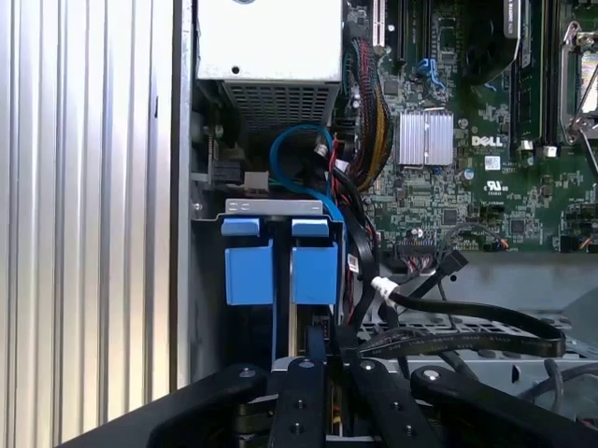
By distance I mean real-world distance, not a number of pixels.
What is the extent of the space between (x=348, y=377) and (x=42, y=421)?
0.33 meters

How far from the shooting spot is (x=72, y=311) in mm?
317

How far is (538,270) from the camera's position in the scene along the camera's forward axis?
32.1 cm

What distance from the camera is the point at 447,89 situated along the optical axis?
30.2 centimetres

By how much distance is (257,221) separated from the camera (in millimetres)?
165

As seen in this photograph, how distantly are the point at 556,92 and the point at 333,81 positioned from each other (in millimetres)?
243

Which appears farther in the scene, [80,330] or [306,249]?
[80,330]

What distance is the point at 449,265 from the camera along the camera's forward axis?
0.28m

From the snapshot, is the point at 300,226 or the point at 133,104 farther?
the point at 133,104

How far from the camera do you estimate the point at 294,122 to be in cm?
22.0

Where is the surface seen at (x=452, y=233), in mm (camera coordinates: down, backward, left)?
(5, -305, -127)

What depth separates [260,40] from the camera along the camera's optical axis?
6.18 inches

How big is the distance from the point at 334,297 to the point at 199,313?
6.8cm

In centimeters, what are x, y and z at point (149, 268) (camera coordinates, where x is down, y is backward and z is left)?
(3.5, -31.9, 13.0)

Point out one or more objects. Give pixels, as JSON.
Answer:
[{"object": "flat black disk wire", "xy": [467, 343]}, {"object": "white tie", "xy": [383, 285]}, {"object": "blue cable", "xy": [275, 161]}]

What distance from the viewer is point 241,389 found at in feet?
0.33

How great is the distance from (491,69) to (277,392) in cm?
25.1
